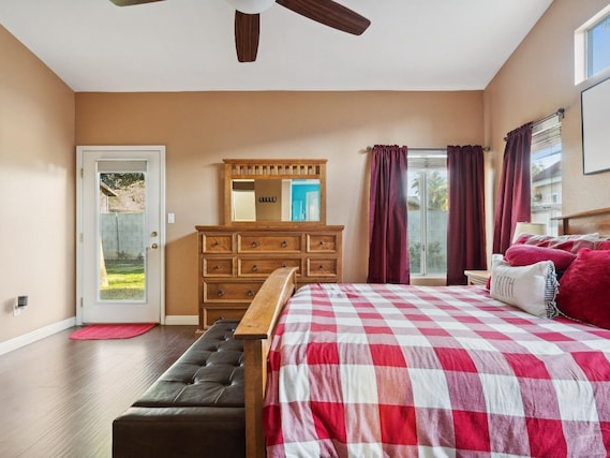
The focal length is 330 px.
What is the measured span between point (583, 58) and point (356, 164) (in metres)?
2.11

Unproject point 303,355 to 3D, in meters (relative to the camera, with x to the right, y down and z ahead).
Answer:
(0.00, 0.42, 1.08)

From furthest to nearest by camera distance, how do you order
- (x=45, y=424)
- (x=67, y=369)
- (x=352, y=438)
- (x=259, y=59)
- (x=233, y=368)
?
(x=259, y=59) → (x=67, y=369) → (x=45, y=424) → (x=233, y=368) → (x=352, y=438)

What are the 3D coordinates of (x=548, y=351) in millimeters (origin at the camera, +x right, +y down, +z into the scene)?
(804, 403, 1059)

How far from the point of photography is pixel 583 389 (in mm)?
969

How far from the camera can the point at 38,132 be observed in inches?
131

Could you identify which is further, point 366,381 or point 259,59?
point 259,59

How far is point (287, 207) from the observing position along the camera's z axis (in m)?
3.67

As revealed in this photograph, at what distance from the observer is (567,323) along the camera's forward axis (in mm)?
1354

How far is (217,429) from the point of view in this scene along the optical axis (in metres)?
1.14

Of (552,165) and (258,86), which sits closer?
(552,165)

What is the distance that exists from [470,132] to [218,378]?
3.71m

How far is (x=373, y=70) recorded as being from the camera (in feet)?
11.3

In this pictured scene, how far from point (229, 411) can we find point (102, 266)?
11.1ft

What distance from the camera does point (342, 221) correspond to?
12.4 feet

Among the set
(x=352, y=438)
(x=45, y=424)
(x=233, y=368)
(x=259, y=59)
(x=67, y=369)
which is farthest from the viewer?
(x=259, y=59)

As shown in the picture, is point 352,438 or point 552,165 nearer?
point 352,438

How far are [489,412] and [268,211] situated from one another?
2.94 meters

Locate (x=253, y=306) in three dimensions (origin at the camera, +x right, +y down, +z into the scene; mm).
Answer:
(-213, 321, 1365)

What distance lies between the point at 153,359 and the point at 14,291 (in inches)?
59.9

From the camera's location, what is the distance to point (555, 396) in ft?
3.17

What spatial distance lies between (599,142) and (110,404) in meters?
3.66

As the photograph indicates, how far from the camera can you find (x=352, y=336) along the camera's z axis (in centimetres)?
116
